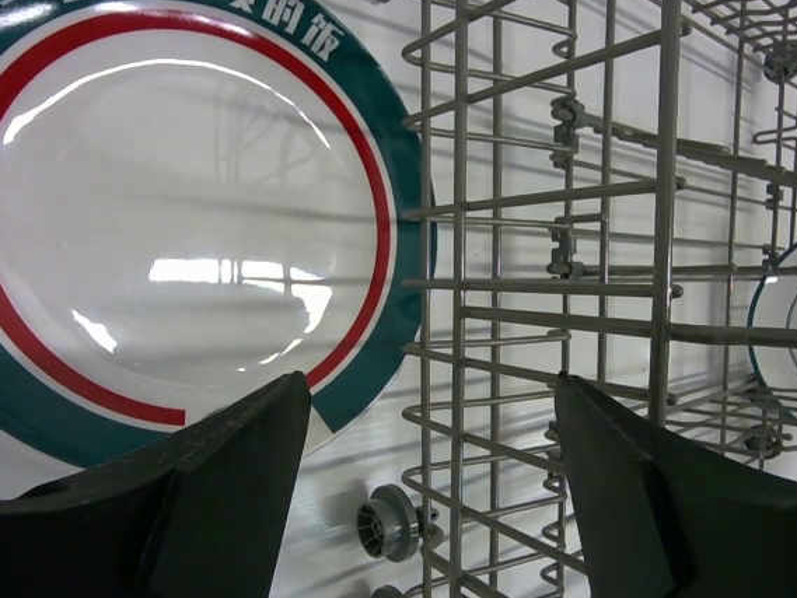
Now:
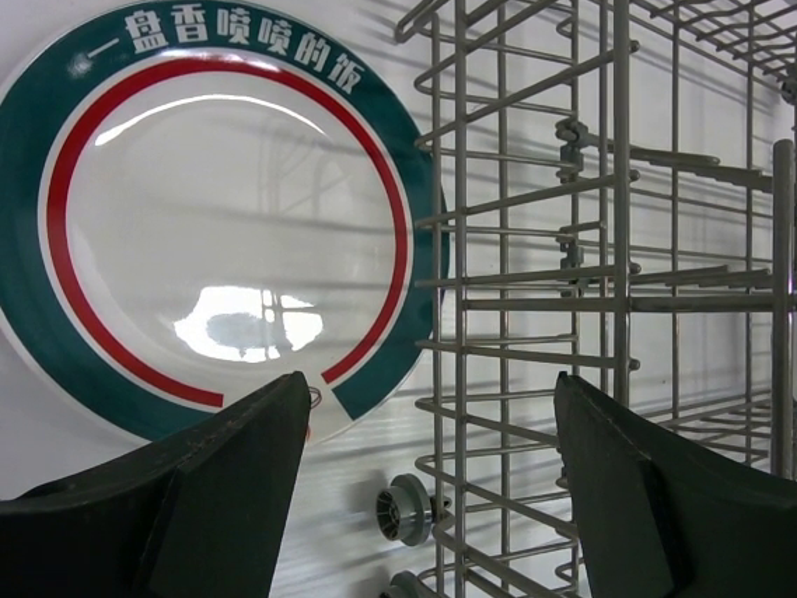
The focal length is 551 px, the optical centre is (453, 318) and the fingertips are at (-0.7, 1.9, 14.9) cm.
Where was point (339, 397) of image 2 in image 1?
[317, 406]
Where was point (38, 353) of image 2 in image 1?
out of view
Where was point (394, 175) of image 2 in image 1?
[375, 156]
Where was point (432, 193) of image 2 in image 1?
[420, 180]
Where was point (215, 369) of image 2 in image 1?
[171, 382]
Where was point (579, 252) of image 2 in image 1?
[572, 242]
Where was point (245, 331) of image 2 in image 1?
[206, 334]
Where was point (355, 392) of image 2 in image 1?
[334, 401]
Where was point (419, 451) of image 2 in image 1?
[401, 458]
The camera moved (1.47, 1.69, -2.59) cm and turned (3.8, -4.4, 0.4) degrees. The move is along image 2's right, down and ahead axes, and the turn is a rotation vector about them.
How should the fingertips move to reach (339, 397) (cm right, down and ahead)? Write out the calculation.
Match in image 1: (317, 406)
Lens distortion: small
Corrected for the turn = (317, 406) rotated by (-3.8, 4.4, -0.4) degrees = (360, 443)
Parallax in y = 443 - 397 = 46 px
Pixels from centre = 443 - 318 = 125 px
Depth = (focal length × move down - pixels from centre × move ahead) / parallax = (551 × 1.69 - 125 × (-2.59)) / 46 = (931.19 - (-323.75)) / 46 = 1254.94 / 46 = 27.3 cm
Right of the camera = (x - centre x) × depth / focal length = (339 - 453) × 27.3 / 551 = -5.6 cm
Down from the camera = (y - centre y) × depth / focal length = (397 - 318) × 27.3 / 551 = 3.9 cm
Offset = (right, down, depth) - fingertips = (-5.6, 3.9, 27.3) - (-0.7, 1.9, 14.9) = (-4.9, 2.0, 12.4) cm
Is that point where the fingertips would close? no
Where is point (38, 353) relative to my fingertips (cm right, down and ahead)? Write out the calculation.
Match in image 1: out of view, so can't triangulate
Depth by eye ≈ 19.5 cm
Right of the camera ≈ -14.9 cm
Down from the camera ≈ 1.3 cm
Offset = (right, down, depth) - fingertips = (-14.9, 1.3, 19.5) - (-0.7, 1.9, 14.9) = (-14.2, -0.6, 4.6) cm
Is that point where the fingertips would close? no
